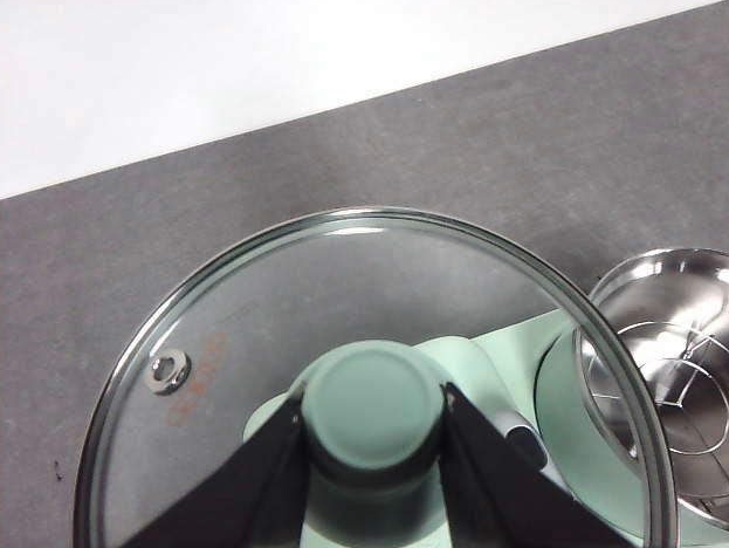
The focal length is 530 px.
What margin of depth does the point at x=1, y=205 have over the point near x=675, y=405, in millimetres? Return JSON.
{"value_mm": 177}
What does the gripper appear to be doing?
Moving a lid by its knob
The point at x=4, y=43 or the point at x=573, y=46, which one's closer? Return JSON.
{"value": "point at x=4, y=43"}
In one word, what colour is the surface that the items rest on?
Grey
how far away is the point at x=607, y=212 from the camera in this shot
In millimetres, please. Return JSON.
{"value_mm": 504}
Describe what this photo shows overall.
A dark gripper holds the pale green knob of a round, clear lid with a metal rim and a small metal vent. Below it is a pale green appliance, with a shiny round metal bowl or pan holding a wire rack at the right. They are on a grey surface, with a plain white area beyond its edge.
